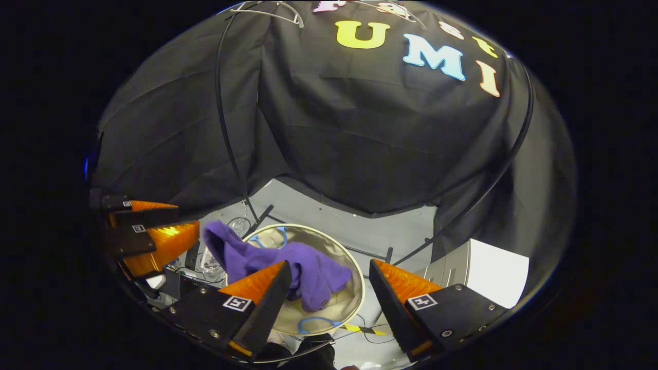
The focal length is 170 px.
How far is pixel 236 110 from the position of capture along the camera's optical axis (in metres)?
0.808

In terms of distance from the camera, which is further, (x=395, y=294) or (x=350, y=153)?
(x=350, y=153)

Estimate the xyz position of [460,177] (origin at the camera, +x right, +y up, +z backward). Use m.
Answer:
(0.852, 0.085, -0.834)

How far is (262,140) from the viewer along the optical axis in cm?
105.7

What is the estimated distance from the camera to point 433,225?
108.5 centimetres

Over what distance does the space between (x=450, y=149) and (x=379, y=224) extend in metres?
0.744

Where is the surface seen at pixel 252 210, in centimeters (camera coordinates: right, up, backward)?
(-45.2, -14.9, -88.1)

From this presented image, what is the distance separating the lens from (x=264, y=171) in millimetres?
1196

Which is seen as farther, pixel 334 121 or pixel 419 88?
pixel 334 121

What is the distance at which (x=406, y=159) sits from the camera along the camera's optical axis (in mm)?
880

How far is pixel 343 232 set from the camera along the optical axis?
108.0 cm

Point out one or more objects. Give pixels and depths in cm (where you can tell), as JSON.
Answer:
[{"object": "cables", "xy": [360, 329]}, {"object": "round hamper", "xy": [354, 280]}, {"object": "grey floor", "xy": [334, 213], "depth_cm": 119.7}, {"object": "clothes", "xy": [308, 267]}]

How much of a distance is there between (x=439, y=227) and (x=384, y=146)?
81.3 centimetres

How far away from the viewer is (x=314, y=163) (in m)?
1.114

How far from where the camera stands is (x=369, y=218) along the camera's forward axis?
1.168 meters

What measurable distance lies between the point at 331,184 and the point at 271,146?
1.788ft

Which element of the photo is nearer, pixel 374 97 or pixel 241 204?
pixel 374 97

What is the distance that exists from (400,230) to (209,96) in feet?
5.267
